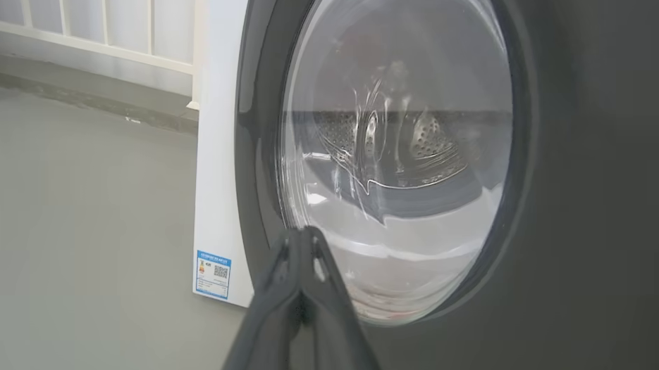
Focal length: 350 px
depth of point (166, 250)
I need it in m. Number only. 0.71
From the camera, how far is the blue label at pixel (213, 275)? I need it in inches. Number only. 25
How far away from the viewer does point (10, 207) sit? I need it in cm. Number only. 65
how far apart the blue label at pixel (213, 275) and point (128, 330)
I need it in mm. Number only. 171
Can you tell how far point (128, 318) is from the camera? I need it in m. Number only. 0.55
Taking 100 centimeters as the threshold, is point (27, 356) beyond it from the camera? no
